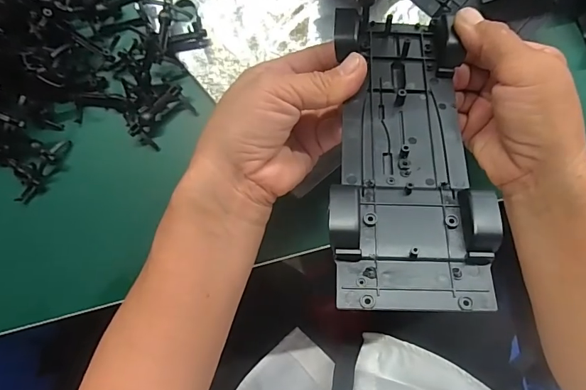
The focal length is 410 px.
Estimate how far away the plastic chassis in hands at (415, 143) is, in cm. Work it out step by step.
Edge pixels: (417, 26), (415, 312)
Actual span ≈ 15.4 cm
Span in pixels = √((417 - 415)² + (312 - 26)²) = 286 px
Distance = focal length · actual span / span in pixels = 410 · 15.4 / 286 = 22.1 cm
